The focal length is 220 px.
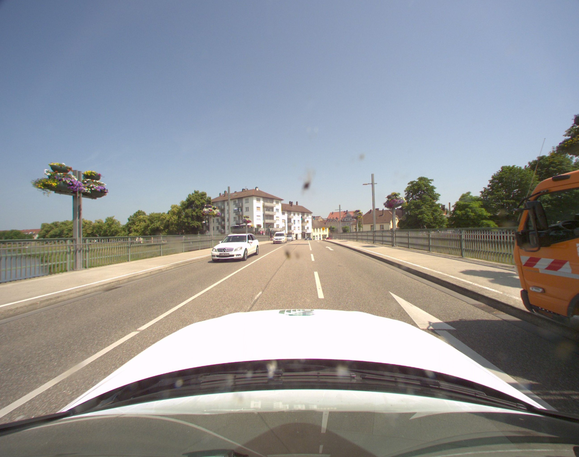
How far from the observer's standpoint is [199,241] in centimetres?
1867

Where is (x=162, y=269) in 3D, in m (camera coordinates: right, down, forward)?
(-5.39, 1.71, 8.93)

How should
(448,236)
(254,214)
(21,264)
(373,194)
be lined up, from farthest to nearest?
(254,214) > (373,194) > (448,236) > (21,264)

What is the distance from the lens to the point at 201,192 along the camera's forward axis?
77.2m

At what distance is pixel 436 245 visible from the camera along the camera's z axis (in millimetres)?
11479

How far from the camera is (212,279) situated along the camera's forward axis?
7075mm

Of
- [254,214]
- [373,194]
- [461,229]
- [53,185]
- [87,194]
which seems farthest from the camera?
[254,214]

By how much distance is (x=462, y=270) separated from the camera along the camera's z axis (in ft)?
22.3

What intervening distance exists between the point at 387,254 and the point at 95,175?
14.1m

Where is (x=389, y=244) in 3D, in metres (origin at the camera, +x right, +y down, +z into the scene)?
(7.96, 1.38, 18.07)

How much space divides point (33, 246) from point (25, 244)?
10.1 inches

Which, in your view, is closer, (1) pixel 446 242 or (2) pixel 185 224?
(1) pixel 446 242

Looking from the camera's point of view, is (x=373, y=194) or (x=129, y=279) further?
(x=373, y=194)

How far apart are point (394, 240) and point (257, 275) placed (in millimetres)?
13163

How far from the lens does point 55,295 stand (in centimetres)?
523

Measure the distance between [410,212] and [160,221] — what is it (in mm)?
76730

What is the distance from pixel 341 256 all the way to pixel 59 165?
12871 mm

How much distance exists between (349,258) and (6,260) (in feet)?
41.5

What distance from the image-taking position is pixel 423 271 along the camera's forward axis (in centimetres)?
688

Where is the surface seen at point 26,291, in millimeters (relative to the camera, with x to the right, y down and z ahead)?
(-6880, 1650, 5588)

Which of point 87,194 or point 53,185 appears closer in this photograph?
point 53,185

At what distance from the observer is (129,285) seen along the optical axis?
21.9ft

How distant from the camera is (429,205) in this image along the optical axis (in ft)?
139
